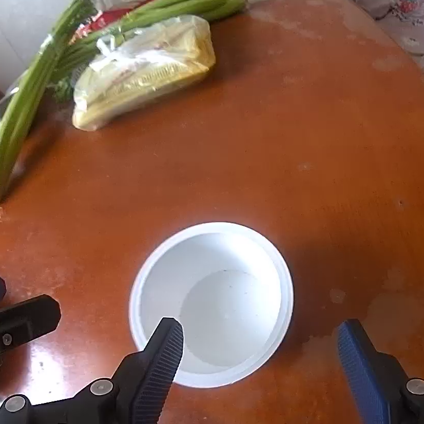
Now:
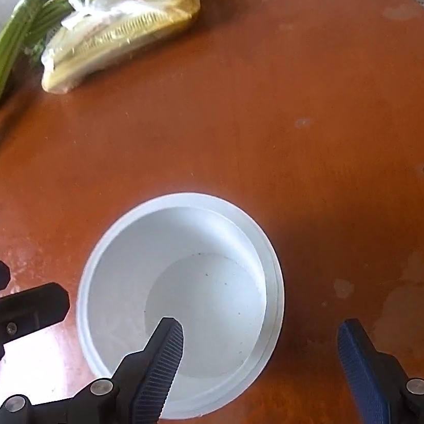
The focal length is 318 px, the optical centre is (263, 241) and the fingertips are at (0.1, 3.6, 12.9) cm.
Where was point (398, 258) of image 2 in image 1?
[380, 272]
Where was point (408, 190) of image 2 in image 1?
[388, 219]
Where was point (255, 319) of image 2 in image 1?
[269, 319]
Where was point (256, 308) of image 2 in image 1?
[270, 311]
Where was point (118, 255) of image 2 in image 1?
[159, 274]
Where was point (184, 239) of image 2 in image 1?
[211, 259]
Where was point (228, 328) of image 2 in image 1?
[247, 325]
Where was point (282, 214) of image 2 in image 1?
[288, 239]
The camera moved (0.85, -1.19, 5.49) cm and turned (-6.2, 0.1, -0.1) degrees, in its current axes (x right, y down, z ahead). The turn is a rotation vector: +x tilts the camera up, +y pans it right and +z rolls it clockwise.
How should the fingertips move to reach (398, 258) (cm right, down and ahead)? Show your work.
Same point in image 1: (380, 272)
Lens distortion: noticeable, but triangulation still works here
With the camera's turn undone = (380, 272) rotated by (6.2, -0.1, 0.1) degrees = (379, 238)
Shift in y = 238 - 258 = -20 px
Pixels from centre = 238 - 241 = -3 px
Depth = (focal length · move down - pixels from centre · move ahead) / shift = (318 · (-1.19) - (-3) · 5.49) / (-20) = (-378.42 - (-16.47)) / (-20) = -361.95 / (-20) = 18.1 cm
Right of the camera ≈ 8.2 cm
Down from the camera ≈ 1.0 cm
Offset = (right, down, depth) - fingertips = (8.2, 1.0, 18.1) - (0.1, 3.6, 12.9) = (8.1, -2.6, 5.2) cm
If I closed now, would that point be between the fingertips? no
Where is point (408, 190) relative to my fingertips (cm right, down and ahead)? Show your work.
Same point in image 1: (388, 219)
Lens distortion: too large to triangulate
Estimated depth ≈ 19.3 cm
Right of the camera ≈ 9.6 cm
Down from the camera ≈ -3.4 cm
Offset = (right, down, depth) - fingertips = (9.6, -3.4, 19.3) - (0.1, 3.6, 12.9) = (9.5, -7.0, 6.4) cm
If I closed now, would that point be between the fingertips? no
